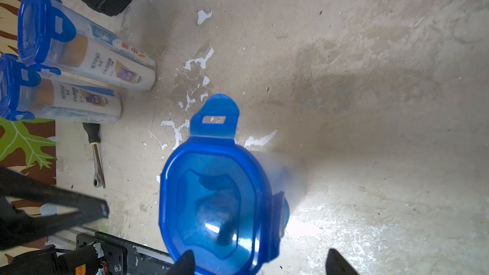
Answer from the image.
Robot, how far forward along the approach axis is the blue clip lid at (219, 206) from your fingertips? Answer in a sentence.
For the fingertips to be even with the blue clip lid at (219, 206), the arm must advance 1.8 cm.
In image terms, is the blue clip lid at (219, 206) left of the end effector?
Yep
